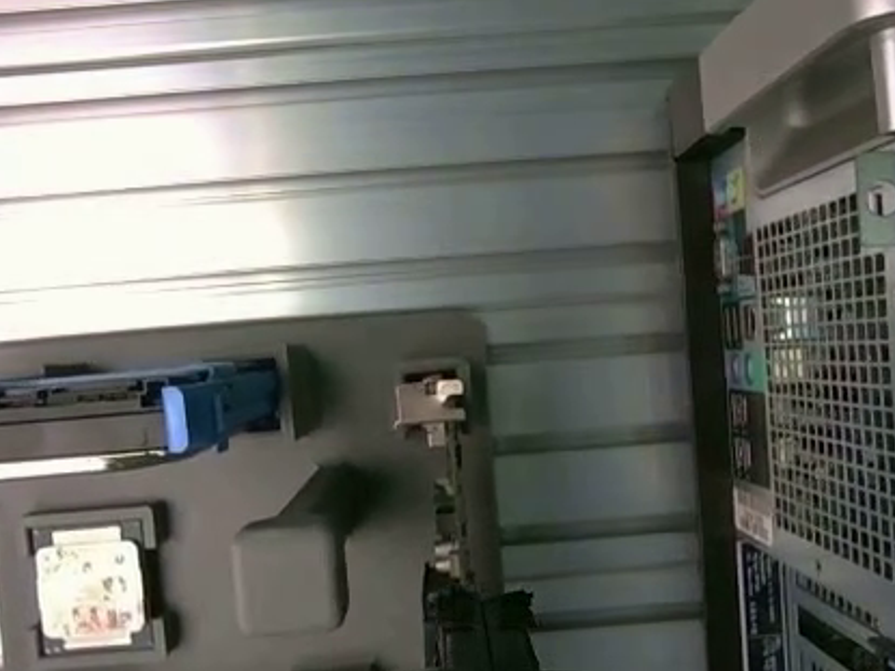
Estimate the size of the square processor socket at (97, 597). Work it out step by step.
Real size ≈ 5.9 cm
Endpoints: (90, 513), (102, 653)
Size in the image = √((102 − 90)² + (653 − 513)²) = 141 px
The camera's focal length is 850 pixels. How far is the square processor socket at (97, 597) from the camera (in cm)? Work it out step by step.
Depth = focal length × real size / size in the image = 850 × 5.9 / 141 = 35.6 cm
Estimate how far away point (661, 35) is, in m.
0.365
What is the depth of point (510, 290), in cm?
36.9
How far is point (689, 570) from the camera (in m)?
0.372
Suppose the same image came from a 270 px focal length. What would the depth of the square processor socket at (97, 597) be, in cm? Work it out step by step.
Depth = focal length × real size / size in the image = 270 × 5.9 / 141 = 11.3 cm
